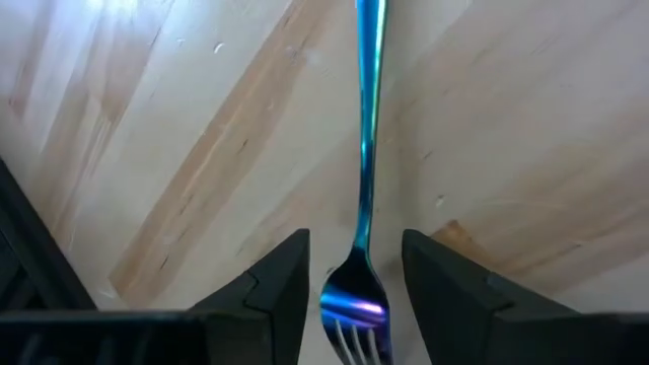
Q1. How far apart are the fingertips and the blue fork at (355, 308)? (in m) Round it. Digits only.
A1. 0.02

